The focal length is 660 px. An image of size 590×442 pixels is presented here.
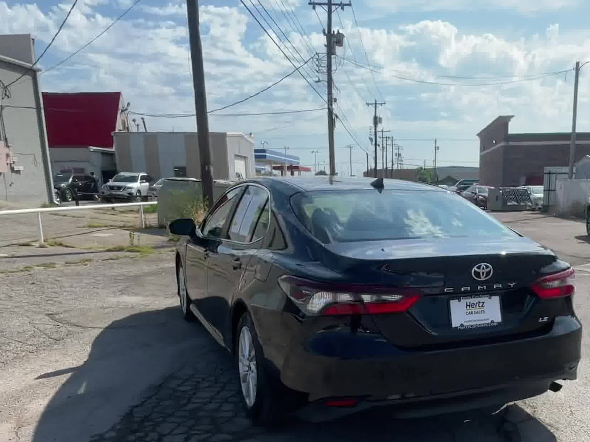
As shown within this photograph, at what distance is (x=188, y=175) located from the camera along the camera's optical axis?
50.7 metres

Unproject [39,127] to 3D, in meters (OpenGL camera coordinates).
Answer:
(-9.68, 3.39, -27.98)

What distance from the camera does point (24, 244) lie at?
1381 centimetres

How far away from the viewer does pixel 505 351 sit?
330cm

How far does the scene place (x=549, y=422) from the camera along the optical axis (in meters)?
3.88

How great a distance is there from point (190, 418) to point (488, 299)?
2.11 metres

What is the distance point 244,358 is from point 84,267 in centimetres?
740

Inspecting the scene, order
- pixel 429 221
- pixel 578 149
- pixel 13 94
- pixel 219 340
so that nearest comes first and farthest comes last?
1. pixel 429 221
2. pixel 219 340
3. pixel 13 94
4. pixel 578 149

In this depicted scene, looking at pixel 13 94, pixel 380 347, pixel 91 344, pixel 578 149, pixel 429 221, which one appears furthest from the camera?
pixel 578 149

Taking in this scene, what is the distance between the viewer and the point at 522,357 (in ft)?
10.9

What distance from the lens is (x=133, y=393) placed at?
4832 mm

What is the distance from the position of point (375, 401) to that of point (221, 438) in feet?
3.87

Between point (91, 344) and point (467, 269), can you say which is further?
point (91, 344)

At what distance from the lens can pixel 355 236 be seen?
12.5 feet

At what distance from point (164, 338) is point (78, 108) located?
5186 cm

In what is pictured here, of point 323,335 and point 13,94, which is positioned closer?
point 323,335

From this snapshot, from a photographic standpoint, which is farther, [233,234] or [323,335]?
[233,234]

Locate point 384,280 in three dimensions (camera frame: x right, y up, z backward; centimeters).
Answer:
(46, -30, -323)

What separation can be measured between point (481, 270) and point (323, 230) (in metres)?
0.98

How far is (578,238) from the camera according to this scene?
16.1 metres

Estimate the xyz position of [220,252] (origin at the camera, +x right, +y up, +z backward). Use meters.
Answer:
(-0.53, -0.26, -5.11)

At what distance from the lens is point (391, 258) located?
10.9ft

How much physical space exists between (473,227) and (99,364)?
10.9 feet
